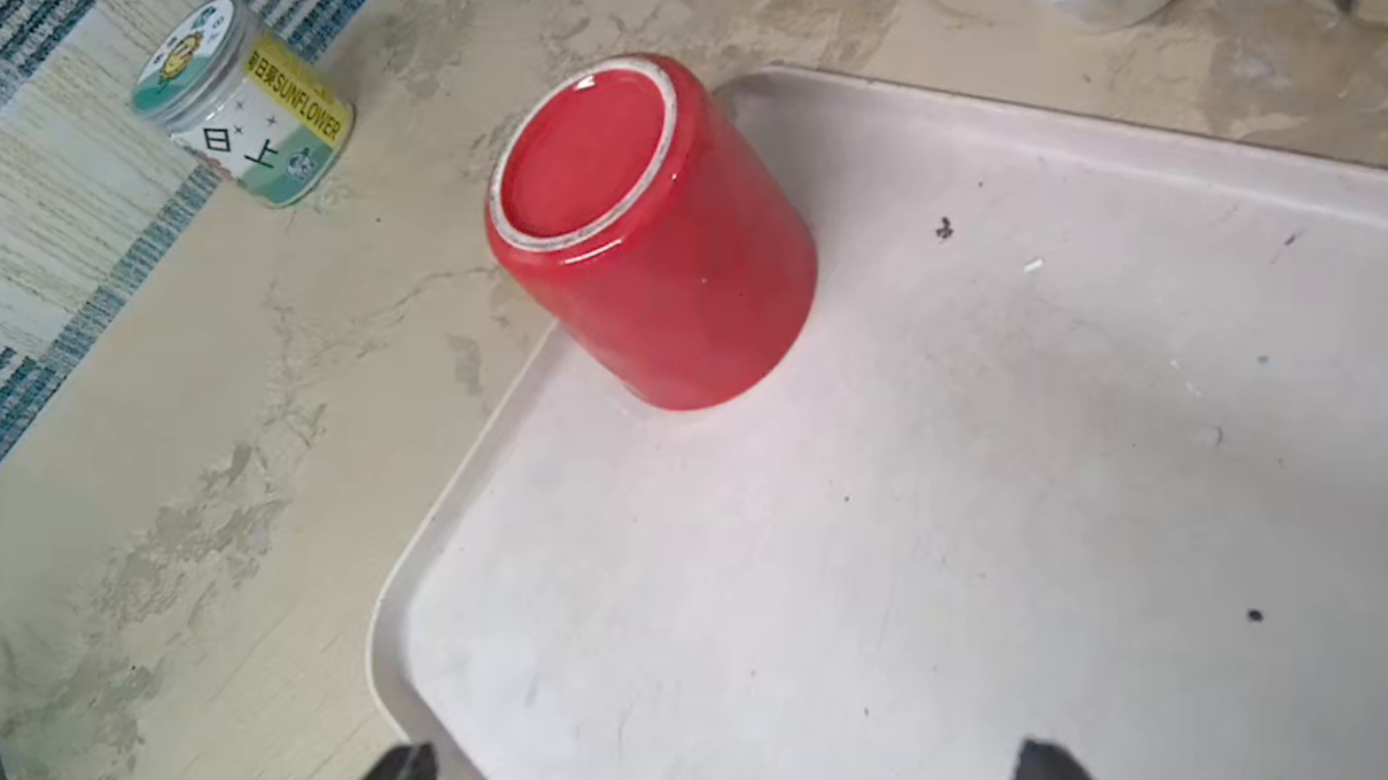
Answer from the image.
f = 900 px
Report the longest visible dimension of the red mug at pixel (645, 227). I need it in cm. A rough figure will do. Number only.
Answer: 12
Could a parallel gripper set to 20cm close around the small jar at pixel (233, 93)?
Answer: Yes.
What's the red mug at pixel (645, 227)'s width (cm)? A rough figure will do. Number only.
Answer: 8
